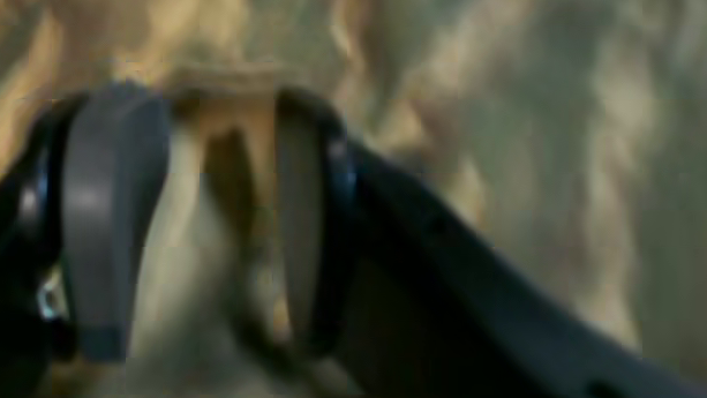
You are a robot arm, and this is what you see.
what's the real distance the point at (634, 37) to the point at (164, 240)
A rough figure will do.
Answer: 19 centimetres
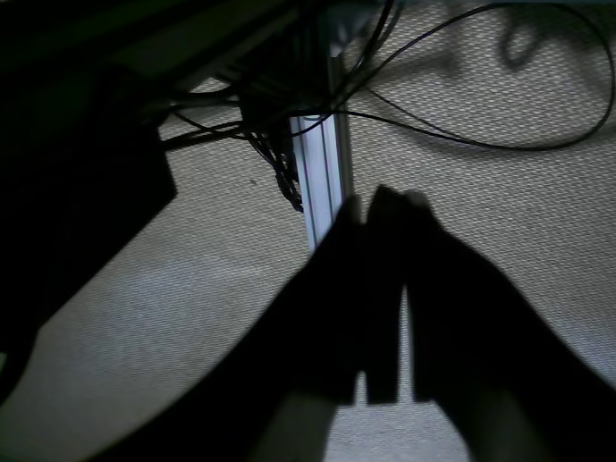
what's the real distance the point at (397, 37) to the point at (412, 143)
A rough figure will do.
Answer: 13 centimetres
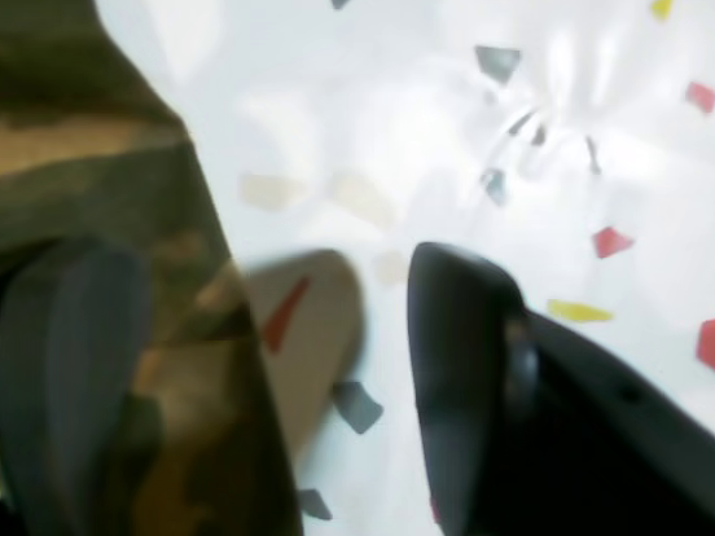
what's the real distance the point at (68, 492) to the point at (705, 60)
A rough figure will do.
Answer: 14 centimetres
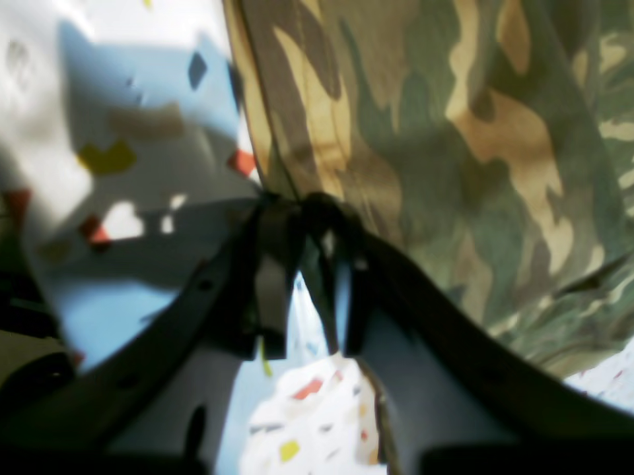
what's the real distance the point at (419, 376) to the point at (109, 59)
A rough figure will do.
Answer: 10 centimetres
